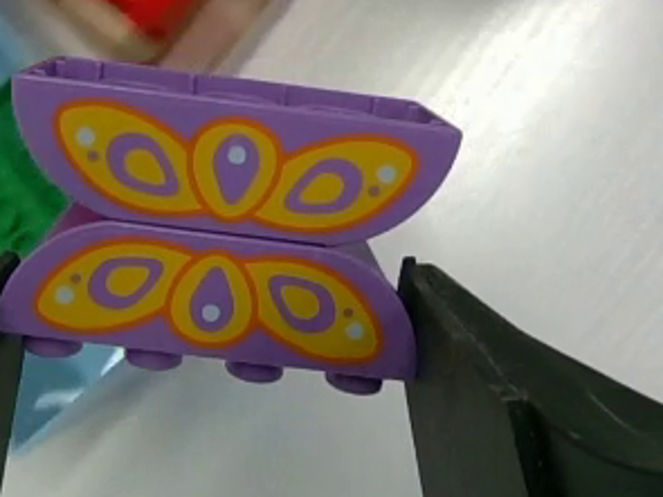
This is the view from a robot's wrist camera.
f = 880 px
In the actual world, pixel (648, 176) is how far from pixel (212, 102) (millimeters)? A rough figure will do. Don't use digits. two hundred ten millimetres
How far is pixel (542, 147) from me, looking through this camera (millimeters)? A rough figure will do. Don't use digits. two hundred ninety-six millimetres
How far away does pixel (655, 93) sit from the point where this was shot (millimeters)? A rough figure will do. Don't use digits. two hundred ninety-three millimetres
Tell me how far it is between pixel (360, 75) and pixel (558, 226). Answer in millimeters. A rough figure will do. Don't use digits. eighty-three millimetres
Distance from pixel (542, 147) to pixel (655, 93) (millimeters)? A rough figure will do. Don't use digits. forty millimetres
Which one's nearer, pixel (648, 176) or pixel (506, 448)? pixel (506, 448)
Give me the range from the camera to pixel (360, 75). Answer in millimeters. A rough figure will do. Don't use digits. three hundred three millimetres
